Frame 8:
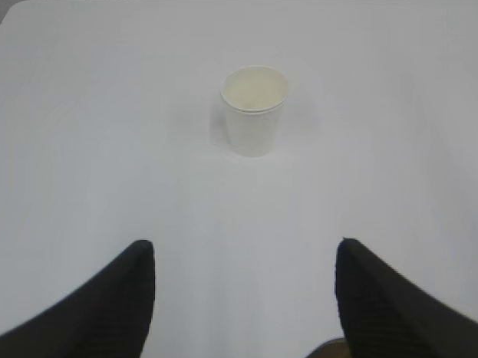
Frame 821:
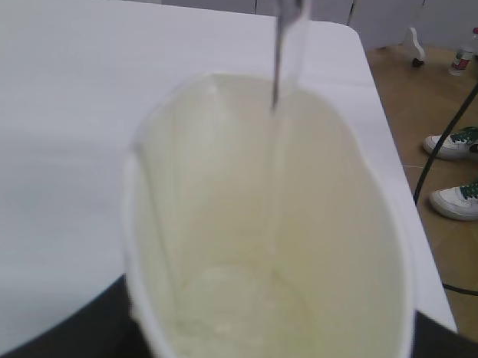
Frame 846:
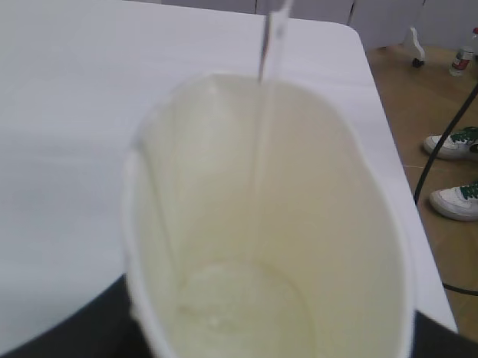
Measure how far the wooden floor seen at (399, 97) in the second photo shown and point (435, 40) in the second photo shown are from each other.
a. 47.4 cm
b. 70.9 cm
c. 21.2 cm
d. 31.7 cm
a

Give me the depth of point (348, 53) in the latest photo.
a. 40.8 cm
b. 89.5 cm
a

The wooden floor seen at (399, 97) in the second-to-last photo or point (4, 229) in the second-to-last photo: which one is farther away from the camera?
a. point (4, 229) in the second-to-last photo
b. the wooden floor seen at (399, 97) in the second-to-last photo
b

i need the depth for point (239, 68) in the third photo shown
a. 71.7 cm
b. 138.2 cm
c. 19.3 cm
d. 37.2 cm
d

